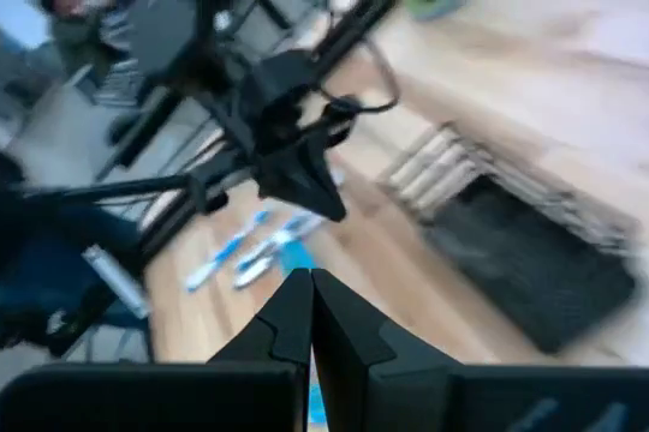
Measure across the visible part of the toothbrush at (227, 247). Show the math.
Real size: about 17.5 cm
Opposite edges: (187, 288), (266, 210)
Apparent size = sqrt((266 - 187)^2 + (288 - 210)^2) = 111 px
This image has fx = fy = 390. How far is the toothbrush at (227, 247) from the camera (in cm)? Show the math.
Distance = focal length * real size / apparent size = 390 * 17.5 / 111 = 61.5 cm
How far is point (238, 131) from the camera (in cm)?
33.9
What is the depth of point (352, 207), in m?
0.470
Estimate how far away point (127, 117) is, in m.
0.989
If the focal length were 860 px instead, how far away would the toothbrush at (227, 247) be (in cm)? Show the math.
Distance = focal length * real size / apparent size = 860 * 17.5 / 111 = 135.6 cm
